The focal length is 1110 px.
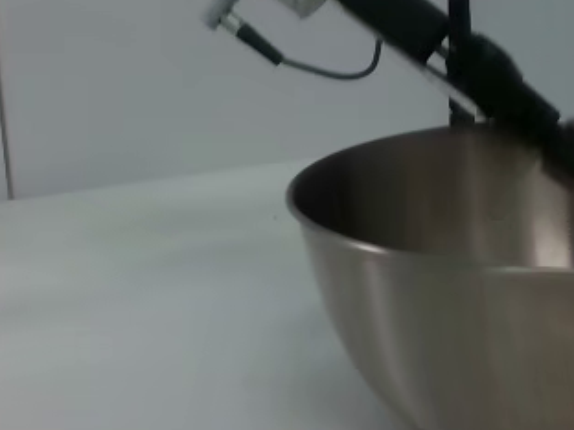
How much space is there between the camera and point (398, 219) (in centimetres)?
48.6

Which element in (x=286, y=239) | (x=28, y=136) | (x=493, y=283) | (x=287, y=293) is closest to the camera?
(x=493, y=283)

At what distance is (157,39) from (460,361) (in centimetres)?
58.6

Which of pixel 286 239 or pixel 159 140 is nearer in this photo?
pixel 286 239

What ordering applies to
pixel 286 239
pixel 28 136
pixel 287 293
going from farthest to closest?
1. pixel 28 136
2. pixel 286 239
3. pixel 287 293

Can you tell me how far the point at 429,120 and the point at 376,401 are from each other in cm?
60.7

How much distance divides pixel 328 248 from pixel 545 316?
0.265 ft

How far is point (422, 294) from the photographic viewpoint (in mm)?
339

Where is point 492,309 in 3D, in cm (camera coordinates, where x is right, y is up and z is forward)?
(6.0, -2.8, 32.7)

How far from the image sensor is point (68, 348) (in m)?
0.52

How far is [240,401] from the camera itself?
1.465 feet

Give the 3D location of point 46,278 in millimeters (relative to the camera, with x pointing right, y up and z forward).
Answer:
(-136, -36, 640)

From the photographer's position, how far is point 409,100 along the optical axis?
39.24 inches

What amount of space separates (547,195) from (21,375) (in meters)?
0.24

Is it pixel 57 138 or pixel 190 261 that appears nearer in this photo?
pixel 190 261

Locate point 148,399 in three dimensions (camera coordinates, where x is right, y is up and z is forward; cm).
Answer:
(-5.6, -7.4, 45.3)

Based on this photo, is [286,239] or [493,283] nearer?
[493,283]

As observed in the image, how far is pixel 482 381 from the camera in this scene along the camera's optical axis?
34.1 cm

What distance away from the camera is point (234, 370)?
0.48 metres

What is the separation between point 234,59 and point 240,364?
1.529ft

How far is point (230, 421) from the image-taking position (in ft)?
1.41

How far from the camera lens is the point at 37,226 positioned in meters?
0.77

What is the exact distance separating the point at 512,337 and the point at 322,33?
0.65 meters
